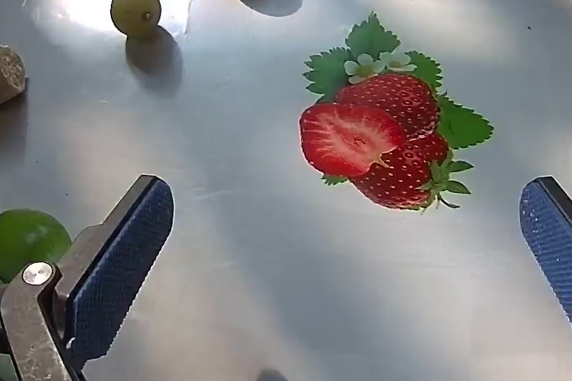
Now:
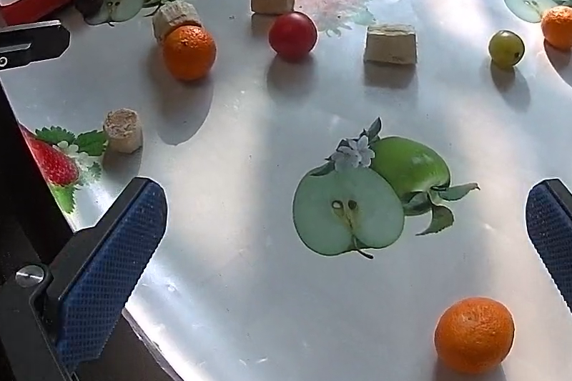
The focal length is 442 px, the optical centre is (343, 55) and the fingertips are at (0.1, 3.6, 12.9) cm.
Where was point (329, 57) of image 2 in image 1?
out of view
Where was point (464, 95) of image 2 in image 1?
[83, 108]
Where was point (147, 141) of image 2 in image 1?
out of view
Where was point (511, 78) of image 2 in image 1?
[157, 48]
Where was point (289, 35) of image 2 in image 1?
out of view
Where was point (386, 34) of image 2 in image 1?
out of view
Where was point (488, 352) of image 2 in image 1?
out of view
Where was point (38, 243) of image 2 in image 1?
out of view
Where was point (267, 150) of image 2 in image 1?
out of view
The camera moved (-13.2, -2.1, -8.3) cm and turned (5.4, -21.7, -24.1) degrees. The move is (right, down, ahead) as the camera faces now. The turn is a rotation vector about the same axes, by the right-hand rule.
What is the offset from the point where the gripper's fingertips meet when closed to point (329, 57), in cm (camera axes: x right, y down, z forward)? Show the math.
Match in image 1: out of view, so can't triangulate
Estimated depth ≈ 31.0 cm
Right of the camera = (x − centre x) × depth / focal length = (329 − 343) × 31.0 / 442 = -1.0 cm
Down from the camera = (y − centre y) × depth / focal length = (57 − 55) × 31.0 / 442 = 0.1 cm
From the fingertips = (right, down, depth) − fingertips = (-1.0, 0.1, 31.0) − (0.1, 3.6, 12.9) = (-1.1, -3.5, 18.1) cm
Between the fingers? no
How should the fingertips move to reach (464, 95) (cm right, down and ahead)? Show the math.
Match in image 1: (83, 108)
Lens distortion: too large to triangulate
Estimated depth ≈ 28.8 cm
Right of the camera ≈ 8.1 cm
Down from the camera ≈ 2.7 cm
From the fingertips = (right, down, depth) − fingertips = (8.1, 2.7, 28.8) − (0.1, 3.6, 12.9) = (8.0, -0.9, 15.9) cm
Between the fingers? no
